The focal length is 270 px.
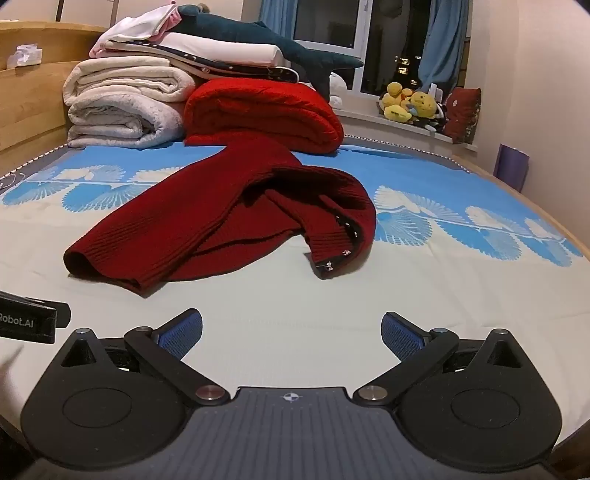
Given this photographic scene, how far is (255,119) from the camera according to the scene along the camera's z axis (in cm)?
88.4

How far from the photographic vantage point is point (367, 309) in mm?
322

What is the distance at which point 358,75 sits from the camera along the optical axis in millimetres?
1977

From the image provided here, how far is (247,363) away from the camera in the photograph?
0.794ft

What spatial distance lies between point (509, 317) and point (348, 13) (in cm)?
249.1

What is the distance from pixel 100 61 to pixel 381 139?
1.46 m

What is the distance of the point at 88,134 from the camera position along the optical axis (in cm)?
85.6

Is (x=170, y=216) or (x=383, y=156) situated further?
(x=383, y=156)

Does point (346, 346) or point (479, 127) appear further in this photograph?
point (479, 127)

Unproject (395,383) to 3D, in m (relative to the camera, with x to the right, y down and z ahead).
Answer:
(0.025, 0.034, 0.059)

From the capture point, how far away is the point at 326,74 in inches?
38.51

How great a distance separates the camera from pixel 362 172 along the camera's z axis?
0.84 m

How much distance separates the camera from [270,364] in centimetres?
24.4

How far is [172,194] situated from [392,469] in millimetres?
506

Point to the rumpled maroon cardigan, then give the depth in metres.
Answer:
(229,218), 0.454 metres

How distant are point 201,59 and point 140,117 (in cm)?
31.9

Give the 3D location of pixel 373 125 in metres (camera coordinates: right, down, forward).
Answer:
(0.437, -0.670, 1.366)
